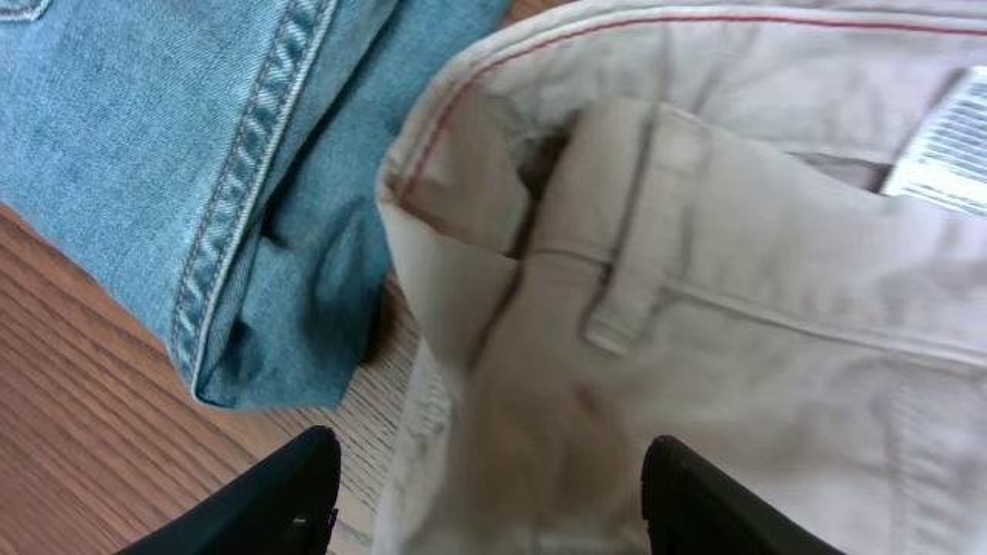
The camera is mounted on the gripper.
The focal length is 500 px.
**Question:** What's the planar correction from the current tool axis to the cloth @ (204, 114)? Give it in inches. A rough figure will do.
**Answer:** 3 in left / 2 in up.

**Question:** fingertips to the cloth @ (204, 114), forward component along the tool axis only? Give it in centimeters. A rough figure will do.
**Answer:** Approx. 7 cm.

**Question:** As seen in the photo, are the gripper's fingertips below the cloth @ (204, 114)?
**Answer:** Yes.

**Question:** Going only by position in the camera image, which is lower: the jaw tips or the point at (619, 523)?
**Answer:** The point at (619, 523).

